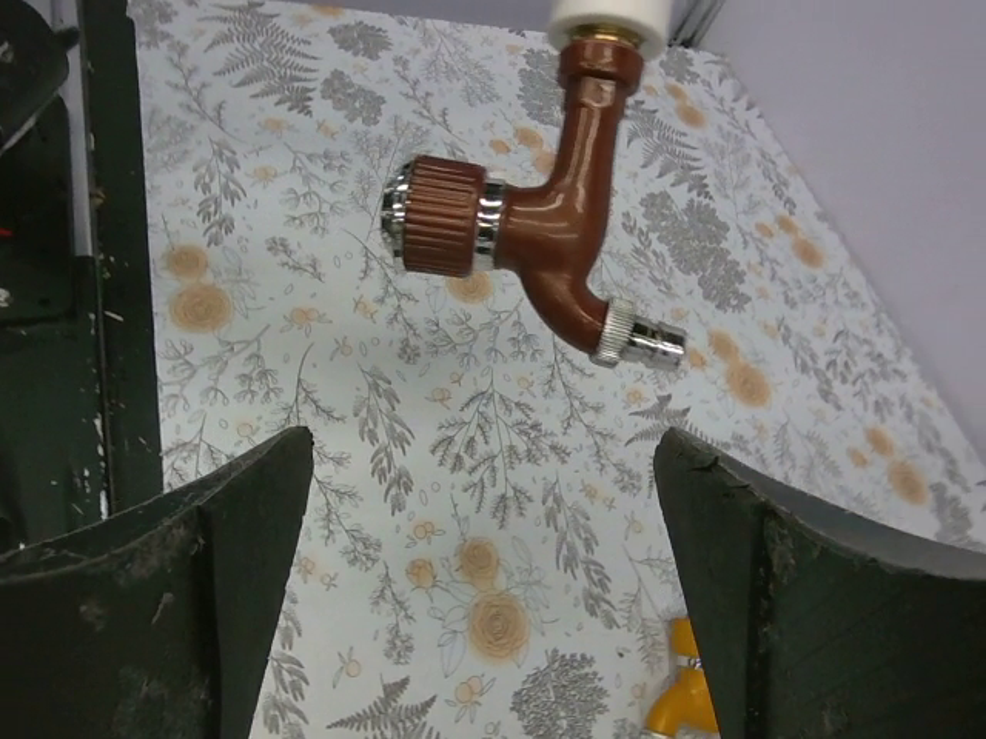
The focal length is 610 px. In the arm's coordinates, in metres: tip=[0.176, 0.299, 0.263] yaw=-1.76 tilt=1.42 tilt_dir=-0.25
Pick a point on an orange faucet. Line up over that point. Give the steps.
Orange faucet: pixel (686, 701)
Where the gripper would land: (339, 606)
Error right in the picture ≈ 0.209 m
Error up in the picture ≈ -0.052 m
Picture right, in the arm's axes = (cos(yaw), sin(yaw)) = (cos(-1.76), sin(-1.76)) = (-0.188, -0.982)
Picture up, in the arm's axes = (-sin(yaw), cos(yaw)) = (0.982, -0.188)
Move = error right × picture right + error up × picture up = 0.209 × (-0.188, -0.982) + (-0.052) × (0.982, -0.188) = (-0.090, -0.195) m
Target = tip + move = (0.176, 0.299) + (-0.090, -0.195) = (0.086, 0.104) m
Distance to move = √((-0.090)² + (-0.195)²) = 0.215 m
Already lined up (within 0.02 m)? 0.215 ≥ 0.02, so no
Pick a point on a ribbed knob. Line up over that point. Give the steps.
Ribbed knob: pixel (442, 193)
Where the gripper would land: (339, 606)
Error right in the picture ≈ -0.012 m (measured parallel to the ground, though from here the point appears right of the landing spot)
Error up in the picture ≈ 0.080 m
Picture right, in the arm's axes = (cos(yaw), sin(yaw)) = (cos(-1.76), sin(-1.76)) = (-0.188, -0.982)
Picture up, in the arm's axes = (-sin(yaw), cos(yaw)) = (0.982, -0.188)
Move = error right × picture right + error up × picture up = -0.012 × (-0.188, -0.982) + 0.080 × (0.982, -0.188) = (0.081, -0.003) m
Target = tip + move = (0.176, 0.299) + (0.081, -0.003) = (0.257, 0.296) m
Distance to move = √(0.081² + (-0.003)²) = 0.081 m
Already lined up (within 0.02 m)? 0.081 ≥ 0.02, so no
